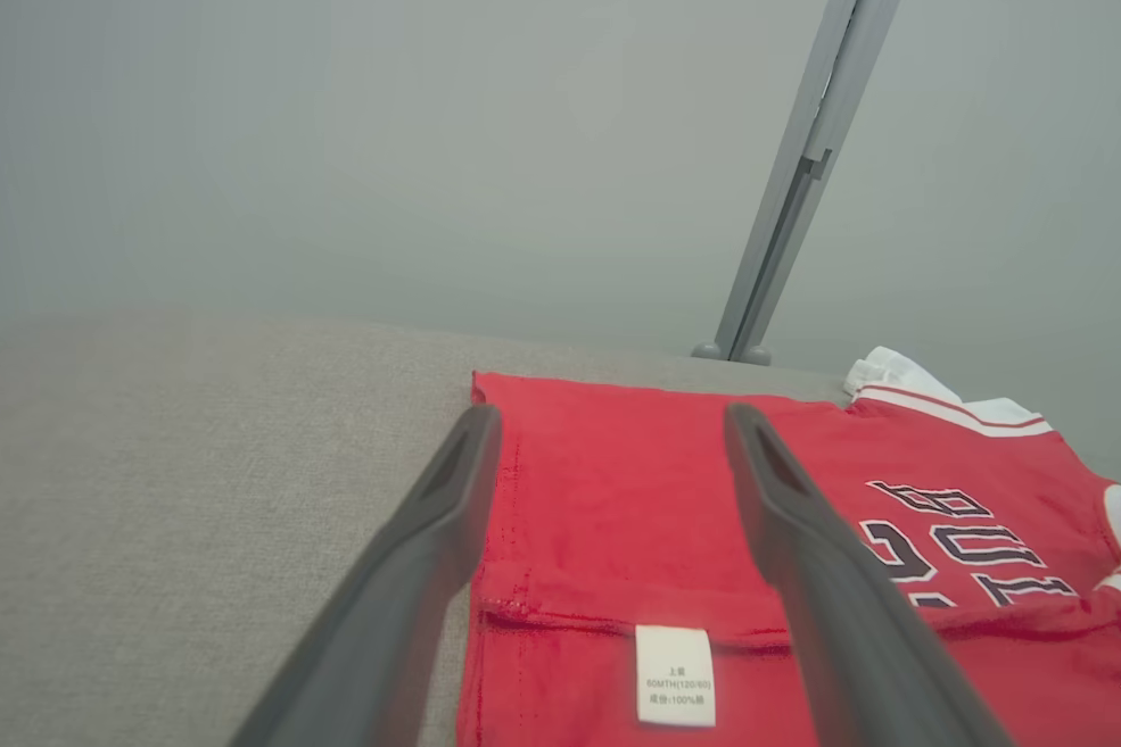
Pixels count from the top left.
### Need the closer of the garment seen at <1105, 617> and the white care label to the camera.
The white care label sits closer.

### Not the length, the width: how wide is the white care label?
26 mm wide.

